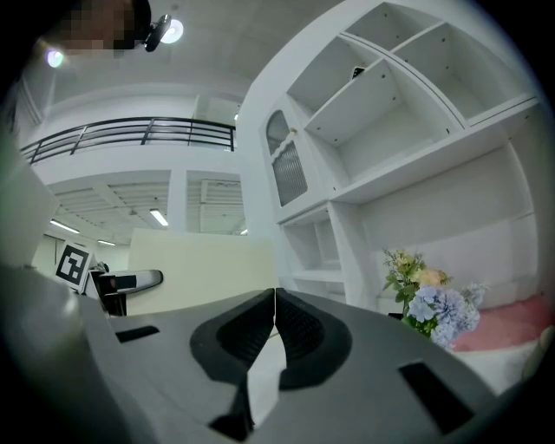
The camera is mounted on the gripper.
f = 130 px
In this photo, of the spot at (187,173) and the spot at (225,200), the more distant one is the spot at (225,200).
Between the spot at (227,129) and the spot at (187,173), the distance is 137 cm.
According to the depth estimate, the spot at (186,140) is 170 cm from the camera.
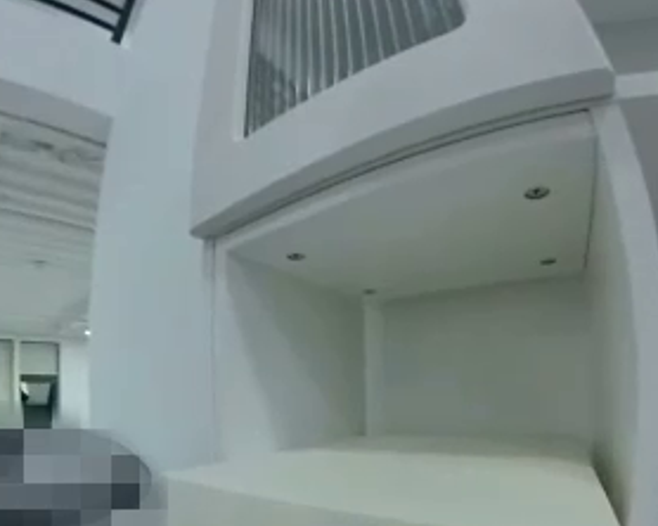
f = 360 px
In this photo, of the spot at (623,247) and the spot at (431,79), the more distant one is the spot at (431,79).
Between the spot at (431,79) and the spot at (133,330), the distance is 95 cm.
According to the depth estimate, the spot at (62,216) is 231 cm from the camera.
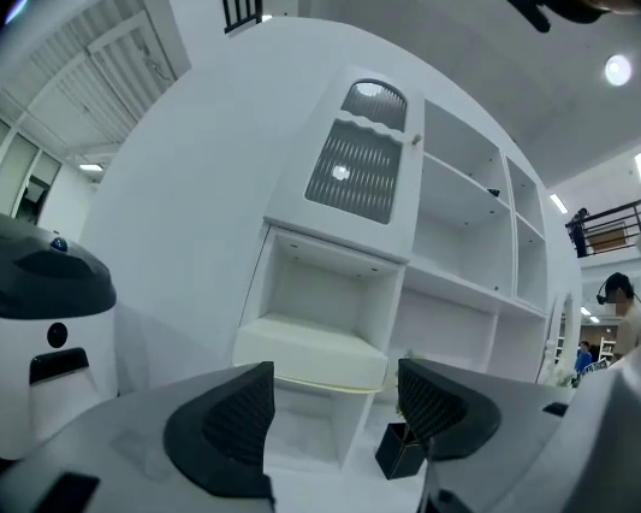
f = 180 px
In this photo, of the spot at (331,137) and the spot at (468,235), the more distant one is the spot at (468,235).
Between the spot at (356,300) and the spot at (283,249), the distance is 27 cm.
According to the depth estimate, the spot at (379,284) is 41 cm from the camera.
